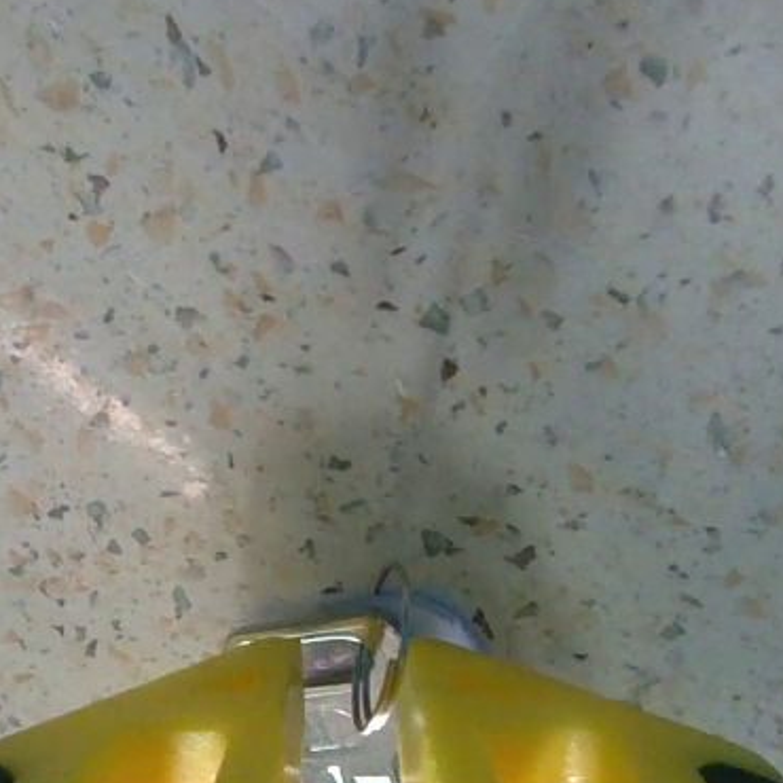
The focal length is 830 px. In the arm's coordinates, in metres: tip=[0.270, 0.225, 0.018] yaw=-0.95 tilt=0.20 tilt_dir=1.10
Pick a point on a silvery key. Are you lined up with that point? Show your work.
Silvery key: pixel (377, 669)
Where the gripper would land: (354, 644)
Gap right in the picture ≈ 0.003 m
Gap up in the picture ≈ -0.003 m
Picture right, in the arm's axes = (cos(yaw), sin(yaw)) = (cos(-0.95), sin(-0.95)) = (0.582, -0.813)
Picture up, in the arm's axes = (-sin(yaw), cos(yaw)) = (0.813, 0.582)
Move = gap right × picture right + gap up × picture up = 0.003 × (0.582, -0.813) + (-0.003) × (0.813, 0.582) = (-0.001, -0.004) m
New position = tip + move = (0.270, 0.225) + (-0.001, -0.004) = (0.269, 0.221) m
Length of the move = √((-0.001)² + (-0.004)²) = 0.004 m
Lined up (within 0.02 m)? 0.004 < 0.02, so yes
